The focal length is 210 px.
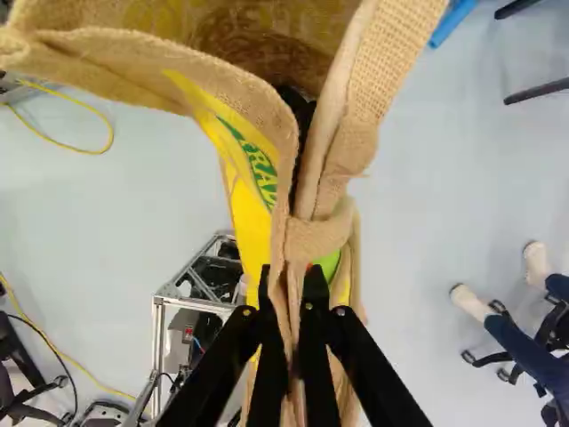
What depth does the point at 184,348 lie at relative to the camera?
0.642 m

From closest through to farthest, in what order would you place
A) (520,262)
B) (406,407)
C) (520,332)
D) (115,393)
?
(406,407) → (520,332) → (520,262) → (115,393)

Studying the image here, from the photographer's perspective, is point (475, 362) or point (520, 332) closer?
point (520, 332)

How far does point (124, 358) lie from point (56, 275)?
617 mm

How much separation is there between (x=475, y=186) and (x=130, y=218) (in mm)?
1705

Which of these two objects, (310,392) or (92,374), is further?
(92,374)

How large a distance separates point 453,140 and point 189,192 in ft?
4.136

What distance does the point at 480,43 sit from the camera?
861 millimetres

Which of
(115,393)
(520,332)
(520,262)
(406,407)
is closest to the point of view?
(406,407)

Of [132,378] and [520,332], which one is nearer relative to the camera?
[520,332]

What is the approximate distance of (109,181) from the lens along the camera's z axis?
0.987 metres

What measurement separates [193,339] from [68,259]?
982 mm

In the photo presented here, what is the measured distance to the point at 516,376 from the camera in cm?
126.8

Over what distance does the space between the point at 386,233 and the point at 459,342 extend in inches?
36.09

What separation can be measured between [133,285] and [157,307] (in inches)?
32.35

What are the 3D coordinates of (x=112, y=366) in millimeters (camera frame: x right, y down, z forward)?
(-1095, 898, 1273)

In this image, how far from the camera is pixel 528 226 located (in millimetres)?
1105

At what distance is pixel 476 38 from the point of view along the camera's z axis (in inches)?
33.72

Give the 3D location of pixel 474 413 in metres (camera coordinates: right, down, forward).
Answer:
(1.341, 1.402, 1.464)

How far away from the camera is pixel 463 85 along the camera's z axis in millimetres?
907

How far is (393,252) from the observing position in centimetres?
111.9

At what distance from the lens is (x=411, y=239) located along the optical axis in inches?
43.39

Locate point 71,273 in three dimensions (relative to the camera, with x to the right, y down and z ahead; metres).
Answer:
(-1.162, 0.279, 1.104)
